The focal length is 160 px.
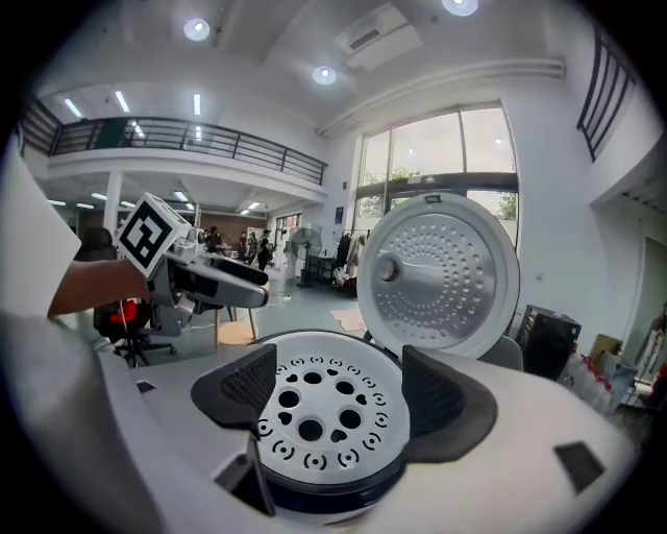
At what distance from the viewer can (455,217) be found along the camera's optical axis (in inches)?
8.17

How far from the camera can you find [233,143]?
329.3 cm

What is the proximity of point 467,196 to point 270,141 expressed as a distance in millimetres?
5418

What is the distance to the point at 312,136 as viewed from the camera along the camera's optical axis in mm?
4670

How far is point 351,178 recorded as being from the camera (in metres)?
4.434

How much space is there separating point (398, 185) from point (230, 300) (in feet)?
14.691

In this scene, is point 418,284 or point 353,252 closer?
point 418,284

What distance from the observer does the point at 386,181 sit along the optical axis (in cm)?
390.1

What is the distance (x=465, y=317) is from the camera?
18.6 cm

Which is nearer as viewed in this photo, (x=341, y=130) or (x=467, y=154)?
(x=467, y=154)

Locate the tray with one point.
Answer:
[324, 422]

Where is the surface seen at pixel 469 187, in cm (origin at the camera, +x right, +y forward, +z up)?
(269.2, 244.1, 171.1)

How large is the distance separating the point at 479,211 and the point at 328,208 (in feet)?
18.087

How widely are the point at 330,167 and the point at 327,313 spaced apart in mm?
4968

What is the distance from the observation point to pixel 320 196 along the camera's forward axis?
17.211 ft

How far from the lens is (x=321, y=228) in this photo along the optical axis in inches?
219.91

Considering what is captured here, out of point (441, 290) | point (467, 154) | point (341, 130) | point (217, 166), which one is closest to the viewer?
point (441, 290)

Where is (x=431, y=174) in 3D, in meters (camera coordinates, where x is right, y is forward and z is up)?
(2.172, 2.985, 2.214)
